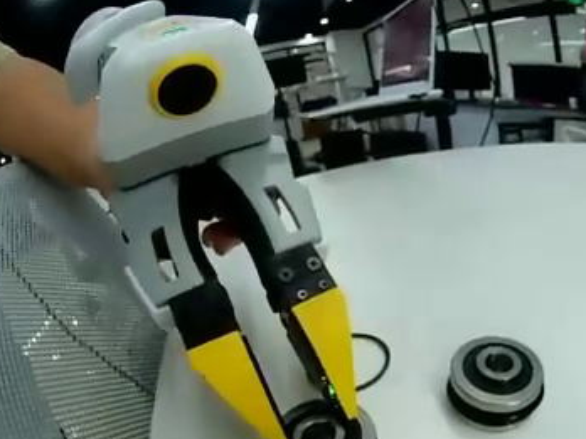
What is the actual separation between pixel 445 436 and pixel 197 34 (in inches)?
7.27

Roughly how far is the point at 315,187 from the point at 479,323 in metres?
0.362

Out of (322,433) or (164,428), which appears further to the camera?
(164,428)

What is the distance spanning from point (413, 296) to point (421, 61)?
1.916 feet

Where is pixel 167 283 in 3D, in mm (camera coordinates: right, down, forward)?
(-47, 22, 127)

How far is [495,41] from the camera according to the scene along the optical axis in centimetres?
298.8

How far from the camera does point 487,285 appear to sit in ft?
0.669

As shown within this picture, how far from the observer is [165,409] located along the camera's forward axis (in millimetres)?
163

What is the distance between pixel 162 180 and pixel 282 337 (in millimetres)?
113

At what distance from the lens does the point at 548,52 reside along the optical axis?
2398mm

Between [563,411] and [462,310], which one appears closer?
[563,411]

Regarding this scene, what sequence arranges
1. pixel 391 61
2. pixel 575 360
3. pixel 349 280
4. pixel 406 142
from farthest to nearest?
pixel 406 142
pixel 391 61
pixel 349 280
pixel 575 360

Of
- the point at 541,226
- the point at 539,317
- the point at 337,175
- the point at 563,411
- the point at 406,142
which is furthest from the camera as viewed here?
the point at 406,142

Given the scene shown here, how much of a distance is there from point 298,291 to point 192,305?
3.9cm

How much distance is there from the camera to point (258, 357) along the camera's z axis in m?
0.189

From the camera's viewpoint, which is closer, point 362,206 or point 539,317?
point 539,317

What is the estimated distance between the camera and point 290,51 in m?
4.286

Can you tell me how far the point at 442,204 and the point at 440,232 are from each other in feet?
0.255

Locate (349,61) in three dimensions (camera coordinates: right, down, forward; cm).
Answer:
(66.3, -212.3, 433.7)

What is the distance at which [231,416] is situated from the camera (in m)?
0.149

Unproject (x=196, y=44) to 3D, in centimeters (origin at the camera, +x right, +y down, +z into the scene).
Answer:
(-3.7, -6.8, 12.1)

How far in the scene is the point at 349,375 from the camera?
11.5 centimetres

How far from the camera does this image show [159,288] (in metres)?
0.126
